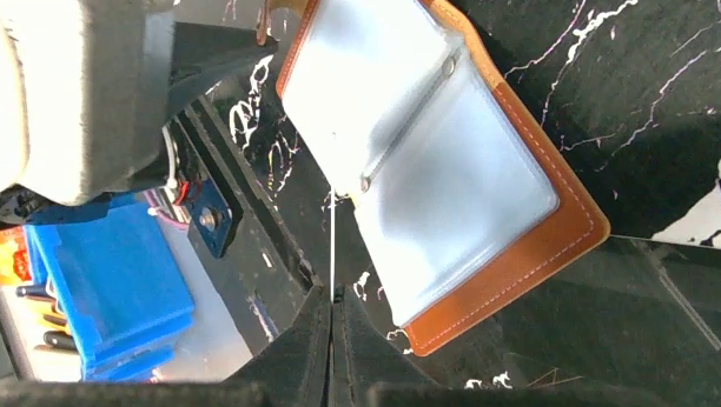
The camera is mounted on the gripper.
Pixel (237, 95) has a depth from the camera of 12.6 in.
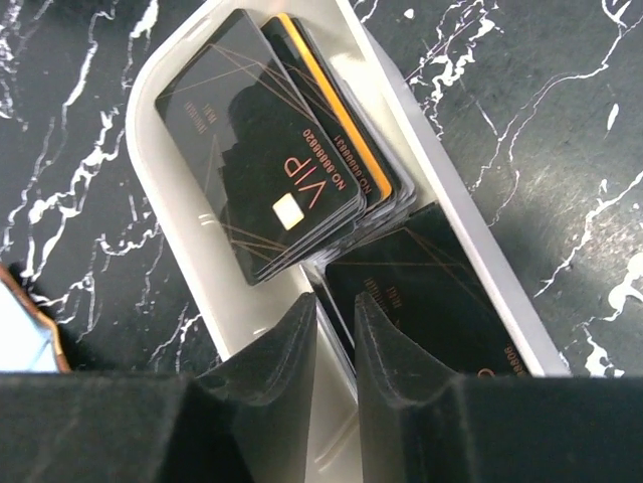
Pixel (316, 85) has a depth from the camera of 6.5 in.
